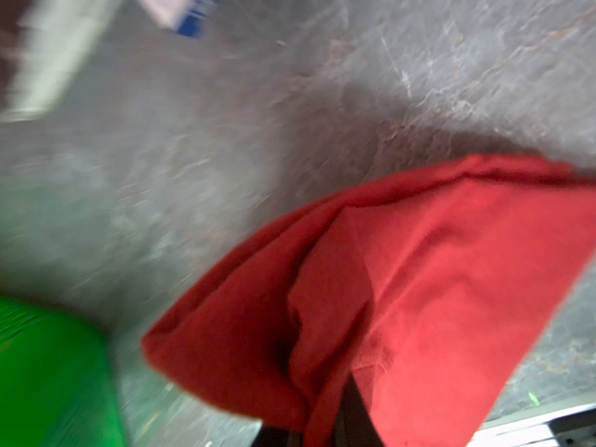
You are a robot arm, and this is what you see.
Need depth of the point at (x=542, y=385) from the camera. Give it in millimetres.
Roughly 205 millimetres.
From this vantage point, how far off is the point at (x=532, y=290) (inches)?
5.7 inches from the camera.
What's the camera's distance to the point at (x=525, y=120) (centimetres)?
That's 11.5 centimetres.
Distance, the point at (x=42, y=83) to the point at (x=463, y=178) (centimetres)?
Looks like 21.4 centimetres.
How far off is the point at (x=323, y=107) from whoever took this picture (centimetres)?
Maybe 12.5 centimetres.
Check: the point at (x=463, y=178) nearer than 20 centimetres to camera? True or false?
True.
